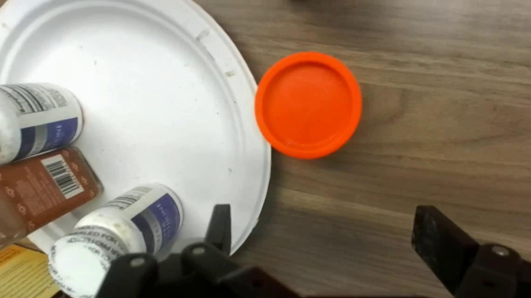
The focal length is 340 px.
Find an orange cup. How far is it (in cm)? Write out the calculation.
Pixel: (308, 105)
Opposite edges: (254, 105), (362, 105)
Apparent span = 362 - 254 = 108 px
Real span ≈ 5.1 cm
Depth = focal length * real span / apparent span = 340 * 5.1 / 108 = 16.1 cm
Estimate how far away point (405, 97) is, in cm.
20.5
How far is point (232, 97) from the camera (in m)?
0.207
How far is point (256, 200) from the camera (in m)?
0.221
